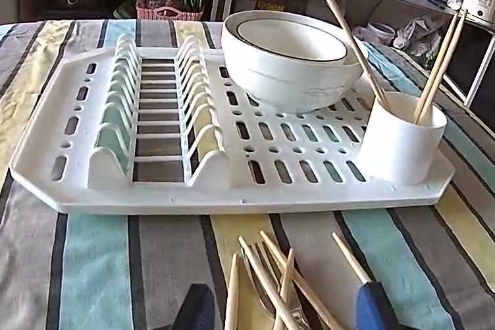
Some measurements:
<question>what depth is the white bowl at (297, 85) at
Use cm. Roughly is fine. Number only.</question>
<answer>36</answer>
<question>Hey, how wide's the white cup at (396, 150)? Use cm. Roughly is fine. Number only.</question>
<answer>6</answer>
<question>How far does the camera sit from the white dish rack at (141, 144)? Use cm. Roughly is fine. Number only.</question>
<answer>33</answer>
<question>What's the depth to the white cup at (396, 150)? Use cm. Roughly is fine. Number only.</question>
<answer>33</answer>
